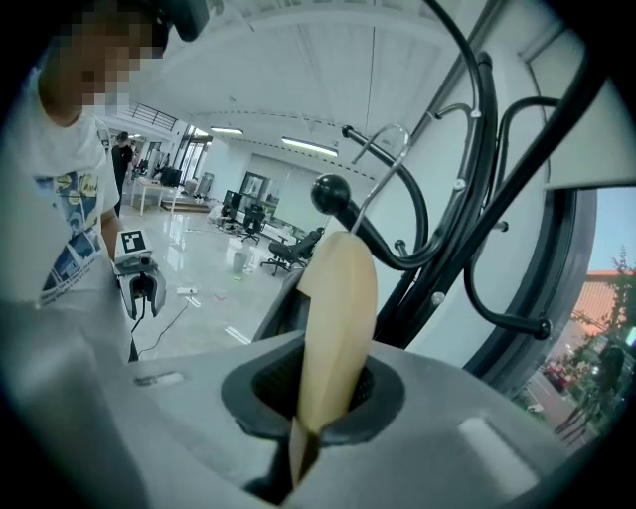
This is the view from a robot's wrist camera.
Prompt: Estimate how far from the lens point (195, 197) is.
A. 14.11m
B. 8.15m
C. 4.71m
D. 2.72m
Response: C. 4.71m

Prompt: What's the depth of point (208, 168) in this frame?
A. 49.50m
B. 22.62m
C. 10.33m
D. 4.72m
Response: D. 4.72m

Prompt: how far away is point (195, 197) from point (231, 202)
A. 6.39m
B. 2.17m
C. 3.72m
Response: B. 2.17m

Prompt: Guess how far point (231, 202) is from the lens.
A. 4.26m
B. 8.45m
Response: A. 4.26m

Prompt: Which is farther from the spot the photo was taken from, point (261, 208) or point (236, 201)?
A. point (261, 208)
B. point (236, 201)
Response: B. point (236, 201)

